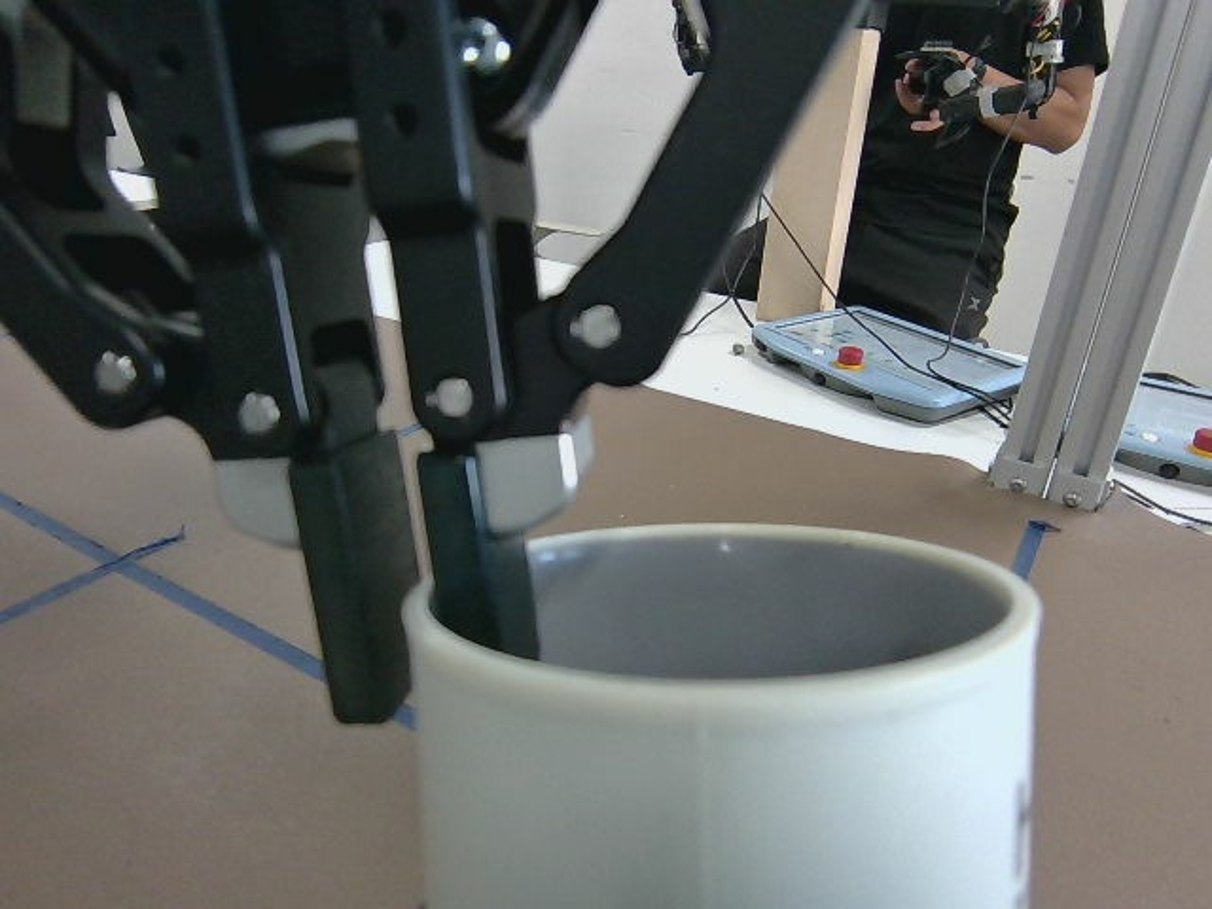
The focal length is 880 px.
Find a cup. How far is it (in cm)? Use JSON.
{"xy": [767, 718], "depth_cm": 8.7}
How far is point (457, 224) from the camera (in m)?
0.102
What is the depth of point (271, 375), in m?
0.114
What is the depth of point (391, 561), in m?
0.130
